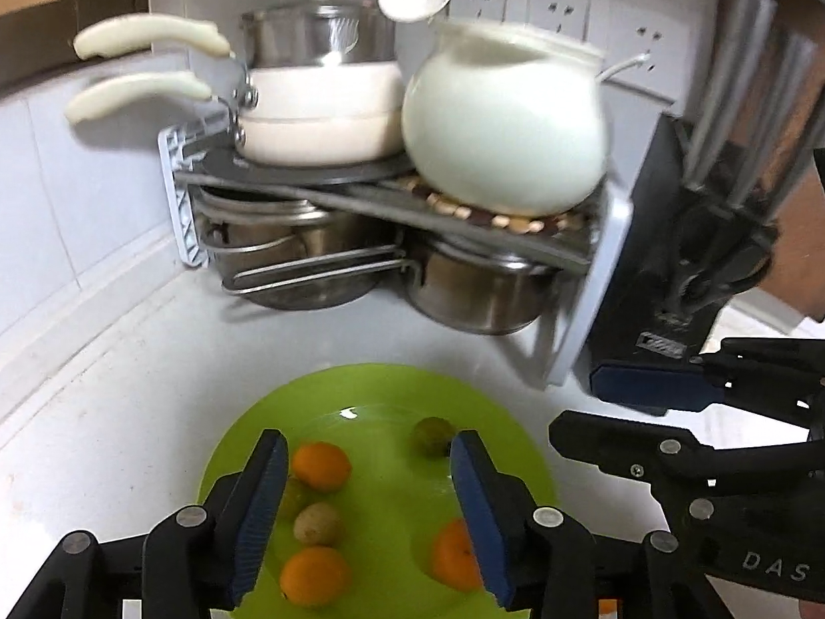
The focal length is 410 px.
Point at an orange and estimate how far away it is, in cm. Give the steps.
Location: (321, 466)
Opposite edges: (309, 487), (333, 444)
Apparent span = √((333 - 309)² + (487 - 444)²) = 49 px
Physical span ≈ 3.0 cm
Depth = focal length × physical span / apparent span = 410 × 3.0 / 49 = 25.1 cm
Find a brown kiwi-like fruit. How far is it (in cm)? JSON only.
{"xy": [316, 524], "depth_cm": 20.2}
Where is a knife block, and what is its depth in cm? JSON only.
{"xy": [700, 257], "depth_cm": 19.7}
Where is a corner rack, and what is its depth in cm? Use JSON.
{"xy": [388, 187], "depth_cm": 29.8}
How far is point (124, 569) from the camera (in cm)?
6.3
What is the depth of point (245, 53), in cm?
28.4
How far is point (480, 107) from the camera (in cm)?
20.8
